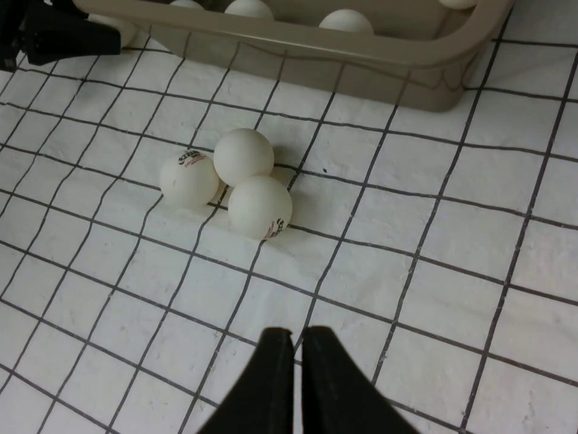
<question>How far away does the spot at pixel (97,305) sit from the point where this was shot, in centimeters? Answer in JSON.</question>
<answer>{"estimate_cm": 37.5}</answer>
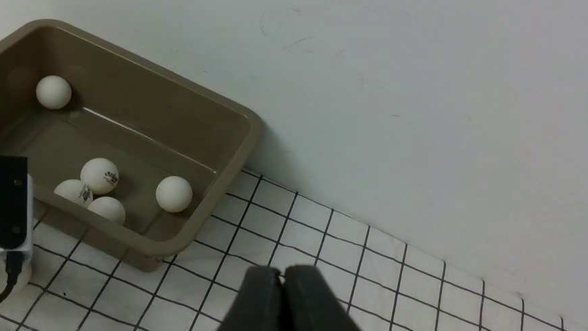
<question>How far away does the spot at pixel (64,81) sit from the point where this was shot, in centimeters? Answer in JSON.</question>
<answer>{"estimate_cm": 72.8}</answer>
